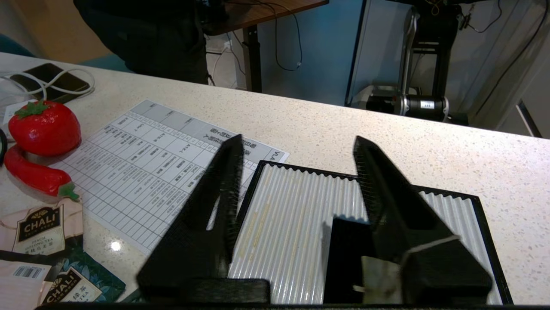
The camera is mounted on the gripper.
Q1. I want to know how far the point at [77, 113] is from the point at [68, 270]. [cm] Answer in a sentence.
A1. The distance separating the point at [77, 113] and the point at [68, 270] is roughly 30.4 centimeters.

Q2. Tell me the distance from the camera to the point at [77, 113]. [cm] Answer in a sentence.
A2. The estimated depth of the point at [77, 113] from the camera is 47.0 centimeters.

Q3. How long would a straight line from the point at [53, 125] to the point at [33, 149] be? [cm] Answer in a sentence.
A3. The actual distance between the point at [53, 125] and the point at [33, 149] is close to 4.0 centimeters.

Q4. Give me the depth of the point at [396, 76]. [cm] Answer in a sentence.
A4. The scene depth at the point at [396, 76] is 160.2 centimeters.

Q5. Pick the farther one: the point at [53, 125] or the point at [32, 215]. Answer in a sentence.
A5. Of the pair the point at [53, 125] and the point at [32, 215], the one farther out is the point at [53, 125].

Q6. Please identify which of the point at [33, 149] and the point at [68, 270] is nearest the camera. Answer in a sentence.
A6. When the point at [33, 149] and the point at [68, 270] are compared by distance to the camera, the closer is the point at [68, 270].

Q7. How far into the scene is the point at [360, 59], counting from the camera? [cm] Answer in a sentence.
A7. Measured from the camera, the point at [360, 59] is 161.3 centimeters away.

